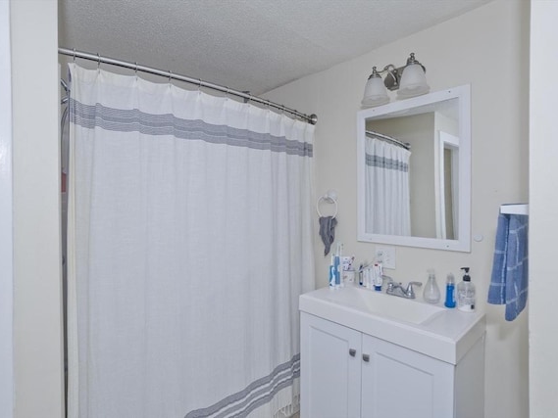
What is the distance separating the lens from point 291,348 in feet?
6.69

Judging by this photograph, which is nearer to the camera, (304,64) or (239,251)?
(239,251)

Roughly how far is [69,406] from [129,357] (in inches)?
10.1

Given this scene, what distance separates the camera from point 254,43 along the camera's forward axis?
1.81m

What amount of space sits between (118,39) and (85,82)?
2.41 feet

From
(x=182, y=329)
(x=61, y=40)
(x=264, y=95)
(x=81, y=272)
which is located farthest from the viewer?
(x=264, y=95)

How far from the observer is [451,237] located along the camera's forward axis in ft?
5.18

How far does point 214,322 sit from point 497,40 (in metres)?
2.01

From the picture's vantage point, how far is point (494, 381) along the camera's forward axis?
56.3 inches

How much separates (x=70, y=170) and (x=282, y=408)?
1.86 metres

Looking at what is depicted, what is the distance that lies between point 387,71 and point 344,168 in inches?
25.4

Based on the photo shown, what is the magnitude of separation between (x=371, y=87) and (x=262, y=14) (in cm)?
72

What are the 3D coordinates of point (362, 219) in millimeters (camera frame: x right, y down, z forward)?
(548, 72, 1954)

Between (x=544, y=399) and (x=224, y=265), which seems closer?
(x=544, y=399)

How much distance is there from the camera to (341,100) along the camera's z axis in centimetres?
206

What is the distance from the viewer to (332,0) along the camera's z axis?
55.4 inches

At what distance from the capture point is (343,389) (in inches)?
60.5

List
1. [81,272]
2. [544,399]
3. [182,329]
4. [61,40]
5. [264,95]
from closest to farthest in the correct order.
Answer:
1. [544,399]
2. [81,272]
3. [182,329]
4. [61,40]
5. [264,95]

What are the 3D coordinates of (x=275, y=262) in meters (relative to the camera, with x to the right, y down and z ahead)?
(-0.03, 0.35, 1.93)

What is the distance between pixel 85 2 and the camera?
1.44m

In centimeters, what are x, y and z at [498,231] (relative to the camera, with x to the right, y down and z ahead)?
(65, 7, 89)

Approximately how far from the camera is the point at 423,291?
166 centimetres

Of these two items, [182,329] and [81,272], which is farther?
[182,329]
